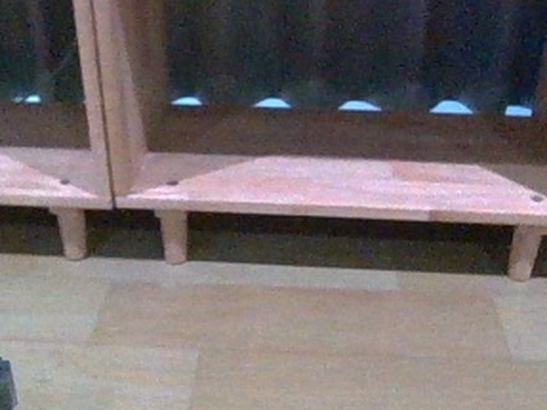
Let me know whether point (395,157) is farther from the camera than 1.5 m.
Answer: no
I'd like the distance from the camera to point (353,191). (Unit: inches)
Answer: 39.7
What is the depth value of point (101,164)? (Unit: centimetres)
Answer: 96.9
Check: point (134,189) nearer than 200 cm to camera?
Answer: yes
